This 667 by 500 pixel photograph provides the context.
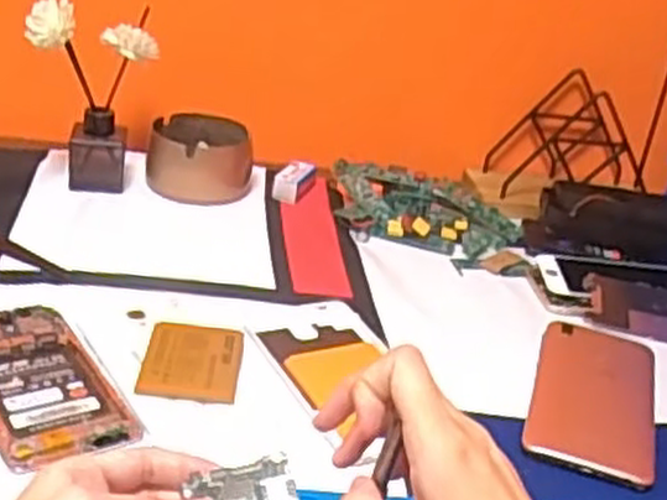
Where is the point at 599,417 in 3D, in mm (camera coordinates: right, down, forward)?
(160, 101, 565)

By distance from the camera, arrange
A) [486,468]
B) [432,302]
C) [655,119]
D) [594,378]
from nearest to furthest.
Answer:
[486,468] → [594,378] → [432,302] → [655,119]

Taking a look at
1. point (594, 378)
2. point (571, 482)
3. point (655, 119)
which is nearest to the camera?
point (571, 482)

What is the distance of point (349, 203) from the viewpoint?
0.80 meters

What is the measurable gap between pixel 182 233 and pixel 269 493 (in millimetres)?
364

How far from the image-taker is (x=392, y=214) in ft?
2.52

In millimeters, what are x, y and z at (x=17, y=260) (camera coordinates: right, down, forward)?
(-218, 7, 657)

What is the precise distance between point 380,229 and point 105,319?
258mm

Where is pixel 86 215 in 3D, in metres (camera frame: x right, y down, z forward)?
(-0.189, -0.026, 0.728)

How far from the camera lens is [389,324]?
646 millimetres

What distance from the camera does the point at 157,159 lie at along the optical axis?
0.78m

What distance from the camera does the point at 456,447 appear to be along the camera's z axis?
0.34 m

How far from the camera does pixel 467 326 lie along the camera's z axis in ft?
2.14

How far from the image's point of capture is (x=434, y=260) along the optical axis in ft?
2.44

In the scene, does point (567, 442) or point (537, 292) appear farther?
point (537, 292)

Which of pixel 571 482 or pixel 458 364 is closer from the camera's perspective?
pixel 571 482

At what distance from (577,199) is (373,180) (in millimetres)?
173

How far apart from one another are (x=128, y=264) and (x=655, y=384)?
0.37m

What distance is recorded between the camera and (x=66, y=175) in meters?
0.78

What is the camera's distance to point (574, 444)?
1.766 feet

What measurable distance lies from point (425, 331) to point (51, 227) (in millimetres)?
286

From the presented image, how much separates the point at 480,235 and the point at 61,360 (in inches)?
14.47

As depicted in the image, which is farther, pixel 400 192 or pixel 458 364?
pixel 400 192
